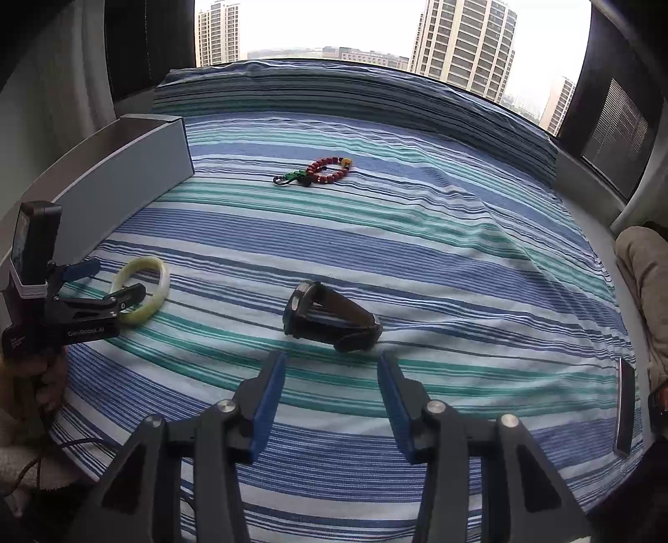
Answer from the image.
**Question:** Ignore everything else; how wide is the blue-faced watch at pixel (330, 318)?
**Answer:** approx. 0.037 m

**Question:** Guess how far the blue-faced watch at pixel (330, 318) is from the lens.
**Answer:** approx. 0.182 m

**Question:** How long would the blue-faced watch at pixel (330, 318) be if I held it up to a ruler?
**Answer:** approx. 0.071 m

